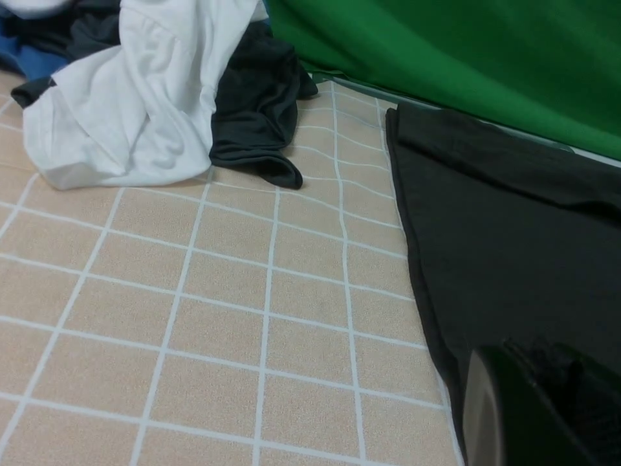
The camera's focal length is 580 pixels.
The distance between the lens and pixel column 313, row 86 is 21 inches.
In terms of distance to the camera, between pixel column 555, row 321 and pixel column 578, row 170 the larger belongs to pixel column 578, row 170.
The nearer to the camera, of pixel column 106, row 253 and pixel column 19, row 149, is pixel column 106, row 253.
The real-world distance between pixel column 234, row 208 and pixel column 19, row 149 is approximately 5 inches.
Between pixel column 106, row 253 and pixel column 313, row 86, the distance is 12 inches.
